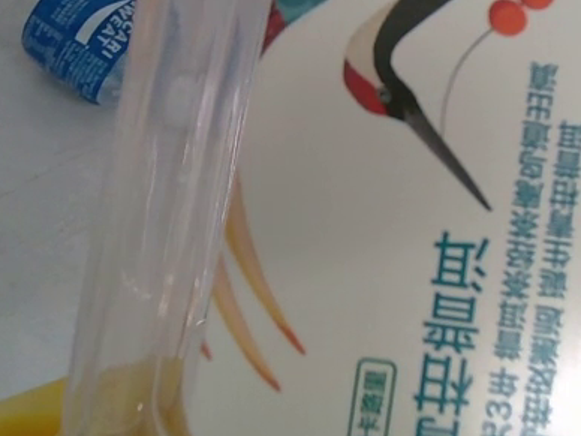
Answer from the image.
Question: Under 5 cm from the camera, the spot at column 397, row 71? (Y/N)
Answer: N.

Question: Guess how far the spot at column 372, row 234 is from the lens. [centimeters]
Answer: Its depth is about 6.0 cm.

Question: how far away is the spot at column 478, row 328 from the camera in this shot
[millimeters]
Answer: About 58 mm from the camera.

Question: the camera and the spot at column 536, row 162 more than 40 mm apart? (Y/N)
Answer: Y.

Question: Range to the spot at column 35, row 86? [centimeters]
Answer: About 33.4 cm.

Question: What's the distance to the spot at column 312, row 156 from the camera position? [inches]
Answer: Maybe 2.4 in.

